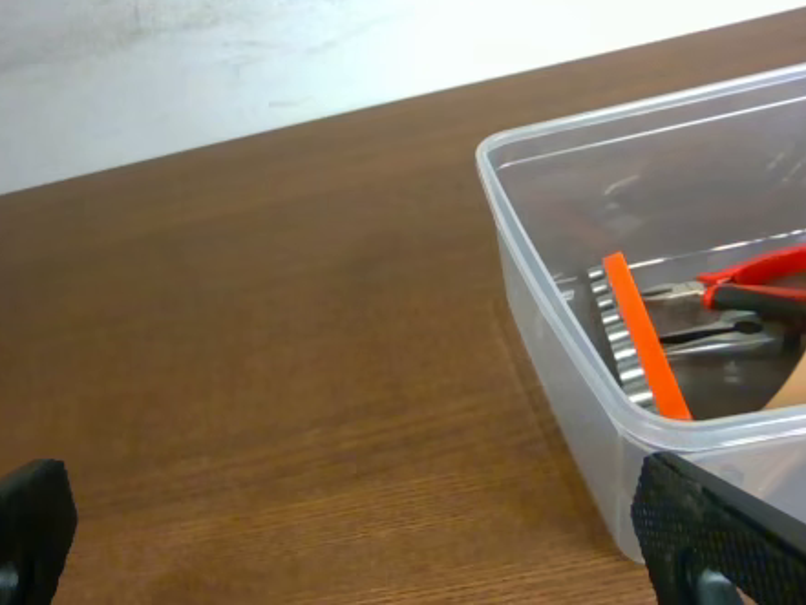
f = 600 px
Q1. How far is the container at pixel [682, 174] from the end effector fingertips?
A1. The container at pixel [682, 174] is 28.6 centimeters away.

